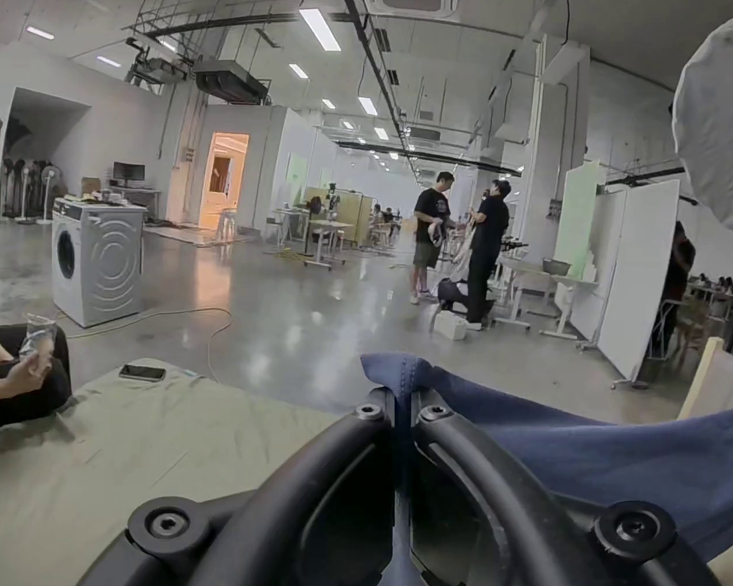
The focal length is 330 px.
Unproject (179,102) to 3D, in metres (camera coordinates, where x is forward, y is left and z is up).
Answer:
(5.873, 4.363, 4.058)

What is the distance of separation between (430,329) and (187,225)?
20.181 ft

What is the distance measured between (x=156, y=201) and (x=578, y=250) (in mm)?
7999

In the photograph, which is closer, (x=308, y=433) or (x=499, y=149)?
(x=308, y=433)

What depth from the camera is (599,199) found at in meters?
3.302

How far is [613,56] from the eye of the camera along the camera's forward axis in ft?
13.204

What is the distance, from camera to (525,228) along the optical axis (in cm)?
527.7

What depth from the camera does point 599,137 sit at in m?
5.291

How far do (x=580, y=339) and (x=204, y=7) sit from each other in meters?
9.324

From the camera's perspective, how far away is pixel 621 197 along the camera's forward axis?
2.722 meters

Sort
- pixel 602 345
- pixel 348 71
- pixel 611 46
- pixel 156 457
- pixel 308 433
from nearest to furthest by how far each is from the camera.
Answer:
pixel 156 457
pixel 308 433
pixel 602 345
pixel 611 46
pixel 348 71

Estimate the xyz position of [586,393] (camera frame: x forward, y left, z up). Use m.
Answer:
(2.125, -1.664, -0.841)

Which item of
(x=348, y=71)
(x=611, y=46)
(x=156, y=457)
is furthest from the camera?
(x=348, y=71)

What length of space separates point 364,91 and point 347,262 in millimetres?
4127

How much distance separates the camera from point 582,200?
11.110ft

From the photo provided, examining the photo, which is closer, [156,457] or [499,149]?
[156,457]

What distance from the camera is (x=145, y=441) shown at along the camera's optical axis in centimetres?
67.0

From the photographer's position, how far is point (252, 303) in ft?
10.901

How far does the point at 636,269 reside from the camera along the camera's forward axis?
2.334 m

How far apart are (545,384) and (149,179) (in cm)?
812.2

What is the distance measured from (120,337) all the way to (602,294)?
4414mm

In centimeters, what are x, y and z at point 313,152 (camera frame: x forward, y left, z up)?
(724.1, 130.6, 327.0)

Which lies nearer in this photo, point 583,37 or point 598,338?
point 598,338
